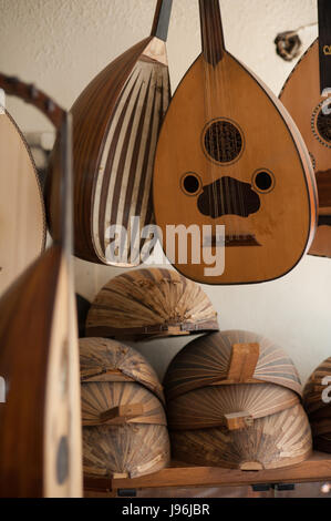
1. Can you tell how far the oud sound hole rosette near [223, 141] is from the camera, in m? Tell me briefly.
Maybe 2.15 m.
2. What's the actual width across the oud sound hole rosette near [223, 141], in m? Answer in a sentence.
I'd put it at 0.11 m.
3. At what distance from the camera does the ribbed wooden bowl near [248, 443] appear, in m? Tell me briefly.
Looks like 2.24 m.
